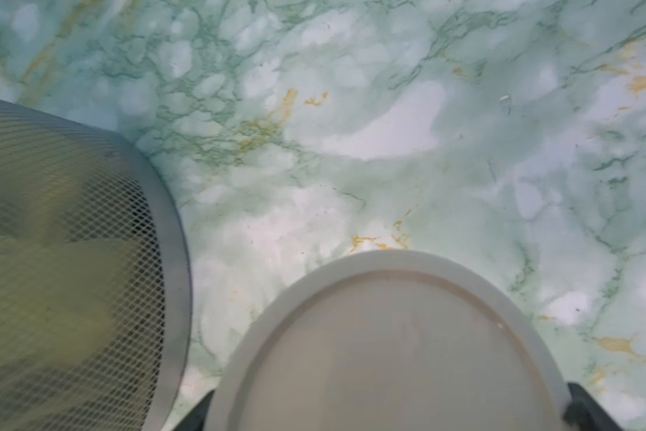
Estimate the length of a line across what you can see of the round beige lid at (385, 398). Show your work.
True size ≈ 7.3 cm
Opposite edges: (212, 398), (570, 398)
Size in the image = 570 - 212 = 358 px
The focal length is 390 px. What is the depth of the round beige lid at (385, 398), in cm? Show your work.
Distance from the camera = focal length · true size / size in the image = 390 · 7.3 / 358 = 8.0 cm
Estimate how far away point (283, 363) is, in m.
0.083
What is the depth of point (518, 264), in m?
0.165
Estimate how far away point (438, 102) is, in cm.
18.2
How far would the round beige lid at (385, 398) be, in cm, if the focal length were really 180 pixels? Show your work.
Distance from the camera = focal length · true size / size in the image = 180 · 7.3 / 358 = 3.7 cm
